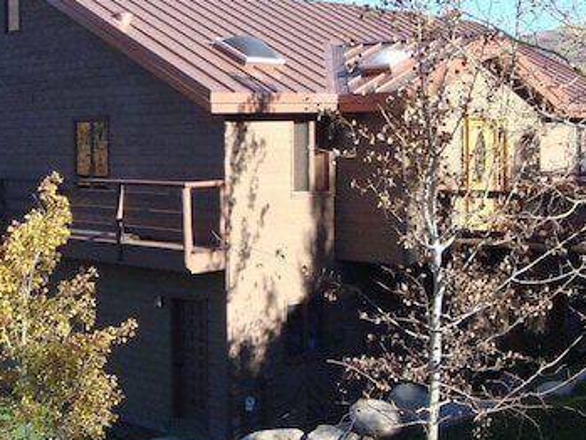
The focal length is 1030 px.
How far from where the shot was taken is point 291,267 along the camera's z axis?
16.4 metres

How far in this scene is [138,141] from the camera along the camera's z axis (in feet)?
54.4

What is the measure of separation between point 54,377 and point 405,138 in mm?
4102

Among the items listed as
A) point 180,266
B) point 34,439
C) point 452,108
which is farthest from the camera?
point 180,266

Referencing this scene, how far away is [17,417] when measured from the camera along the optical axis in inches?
397

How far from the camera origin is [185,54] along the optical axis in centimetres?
1555

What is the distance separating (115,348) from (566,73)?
1189 cm

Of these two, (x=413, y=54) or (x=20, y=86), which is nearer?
(x=413, y=54)

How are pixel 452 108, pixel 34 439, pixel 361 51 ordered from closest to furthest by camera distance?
1. pixel 452 108
2. pixel 34 439
3. pixel 361 51

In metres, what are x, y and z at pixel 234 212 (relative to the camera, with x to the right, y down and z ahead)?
(-0.88, -0.11, 15.44)

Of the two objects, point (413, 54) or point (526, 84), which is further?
point (526, 84)

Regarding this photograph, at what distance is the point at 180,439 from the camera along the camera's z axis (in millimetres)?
16019

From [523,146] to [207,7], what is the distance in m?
8.72

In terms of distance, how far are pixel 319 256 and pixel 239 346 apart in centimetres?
221

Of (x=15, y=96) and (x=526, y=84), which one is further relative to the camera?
(x=15, y=96)

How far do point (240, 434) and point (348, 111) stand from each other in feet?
17.1

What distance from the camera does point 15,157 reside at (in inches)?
751

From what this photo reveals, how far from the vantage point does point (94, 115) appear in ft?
56.9

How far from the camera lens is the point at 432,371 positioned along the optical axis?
964cm

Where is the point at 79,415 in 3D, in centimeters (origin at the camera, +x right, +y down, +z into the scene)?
(-207, 190, 1006)

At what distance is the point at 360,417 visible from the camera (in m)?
13.7

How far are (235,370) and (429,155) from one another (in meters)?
6.92

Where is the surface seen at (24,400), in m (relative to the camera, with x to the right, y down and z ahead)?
(-2.56, 1.72, 9.84)
